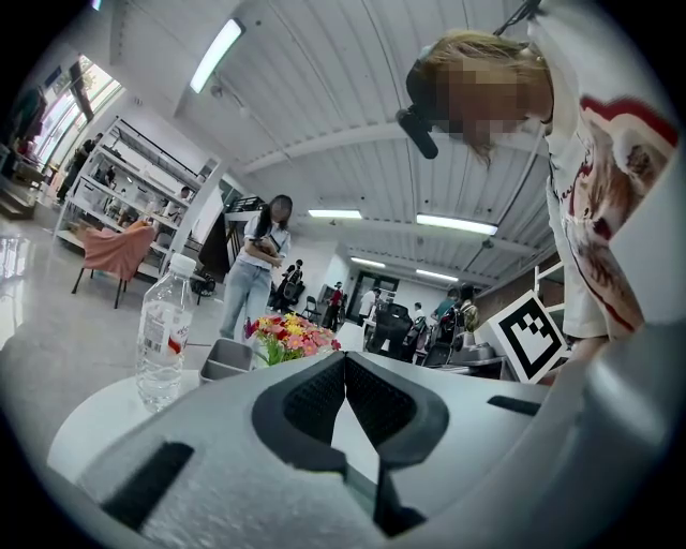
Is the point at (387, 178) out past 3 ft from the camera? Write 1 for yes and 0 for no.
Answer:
1
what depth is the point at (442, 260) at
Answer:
The camera is 13.5 ft from the point at (442, 260).
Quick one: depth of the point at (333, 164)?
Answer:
Approximately 7.7 ft.
